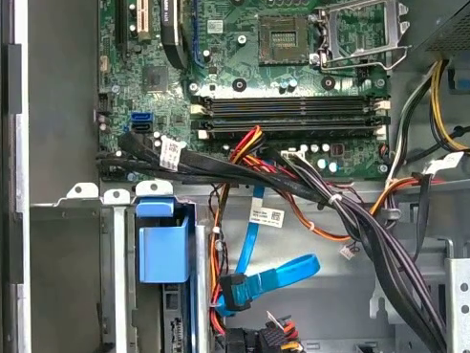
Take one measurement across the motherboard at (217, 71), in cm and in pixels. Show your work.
Physical size: about 24.2 cm
Edge pixels: (99, 70), (386, 74)
Apparent size = sqrt((386 - 99)^2 + (74 - 70)^2) = 287 px
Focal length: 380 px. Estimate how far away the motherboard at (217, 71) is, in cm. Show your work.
Depth = focal length * physical size / apparent size = 380 * 24.2 / 287 = 32.0 cm
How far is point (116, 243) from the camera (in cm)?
18.2
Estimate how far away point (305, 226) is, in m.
0.333
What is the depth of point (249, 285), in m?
0.232
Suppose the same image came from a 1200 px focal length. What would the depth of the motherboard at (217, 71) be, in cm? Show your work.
Depth = focal length * physical size / apparent size = 1200 * 24.2 / 287 = 101.2 cm
